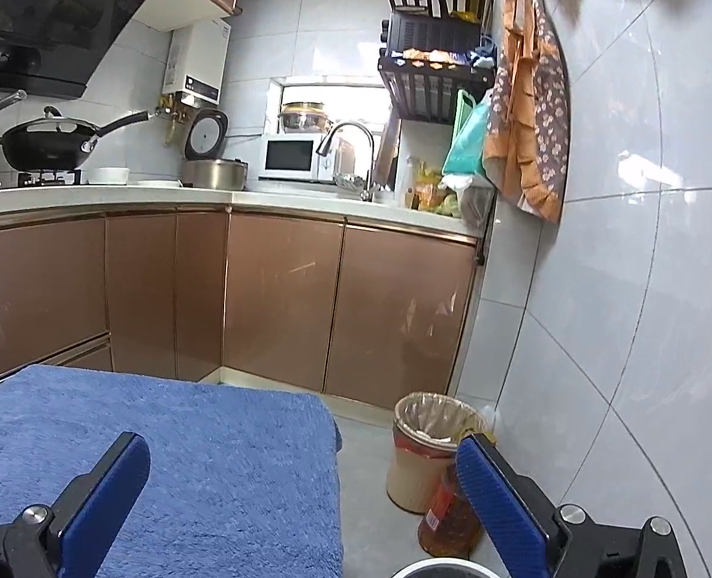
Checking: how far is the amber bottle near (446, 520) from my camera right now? 74.4 centimeters
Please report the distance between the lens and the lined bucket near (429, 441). 84.4 centimeters
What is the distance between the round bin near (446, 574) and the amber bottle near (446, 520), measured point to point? 27.4 centimeters
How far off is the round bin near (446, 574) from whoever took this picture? 48.4 centimeters
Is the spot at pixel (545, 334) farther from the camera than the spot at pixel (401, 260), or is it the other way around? The spot at pixel (401, 260)
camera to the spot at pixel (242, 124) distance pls 183.8 centimeters
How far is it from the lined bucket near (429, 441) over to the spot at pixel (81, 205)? 100.4 centimeters
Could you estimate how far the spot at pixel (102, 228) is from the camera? 74.2 centimeters
